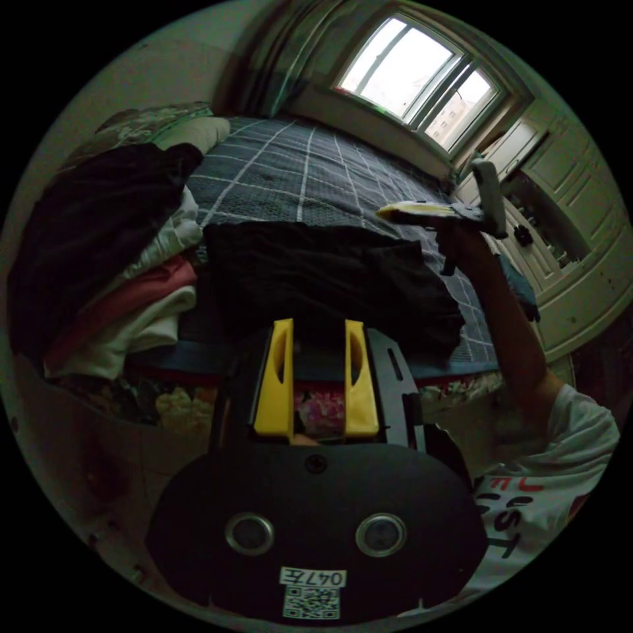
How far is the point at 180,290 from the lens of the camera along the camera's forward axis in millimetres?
227

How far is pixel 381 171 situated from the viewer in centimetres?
114.7

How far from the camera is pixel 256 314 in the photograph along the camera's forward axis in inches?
10.65

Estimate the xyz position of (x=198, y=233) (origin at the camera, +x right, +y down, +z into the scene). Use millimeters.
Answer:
(-191, -142, 242)

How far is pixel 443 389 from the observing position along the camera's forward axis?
431 millimetres

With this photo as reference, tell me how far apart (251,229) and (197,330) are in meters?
0.20

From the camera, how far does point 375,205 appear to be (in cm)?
71.9

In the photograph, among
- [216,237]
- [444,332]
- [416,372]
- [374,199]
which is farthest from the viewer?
[374,199]

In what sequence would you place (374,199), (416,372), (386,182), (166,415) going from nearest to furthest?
1. (166,415)
2. (416,372)
3. (374,199)
4. (386,182)

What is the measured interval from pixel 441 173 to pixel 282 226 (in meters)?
2.90

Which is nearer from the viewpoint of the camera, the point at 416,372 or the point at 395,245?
the point at 416,372

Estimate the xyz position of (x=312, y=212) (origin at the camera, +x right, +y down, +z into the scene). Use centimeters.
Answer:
(-1.7, -33.2, 50.9)

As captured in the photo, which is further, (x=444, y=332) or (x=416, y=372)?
(x=444, y=332)

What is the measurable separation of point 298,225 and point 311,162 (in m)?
0.64

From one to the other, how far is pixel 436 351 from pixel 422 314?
12.0cm

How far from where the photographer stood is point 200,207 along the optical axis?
35.7cm

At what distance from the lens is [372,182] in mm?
891

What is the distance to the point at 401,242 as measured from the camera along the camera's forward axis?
2.008 feet

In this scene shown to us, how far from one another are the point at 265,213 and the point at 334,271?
0.833 feet

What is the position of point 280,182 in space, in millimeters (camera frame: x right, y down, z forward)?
(-130, -480, 528)

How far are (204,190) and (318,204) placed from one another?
0.35 m

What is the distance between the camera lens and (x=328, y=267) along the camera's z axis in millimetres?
378

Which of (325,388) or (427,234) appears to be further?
(427,234)
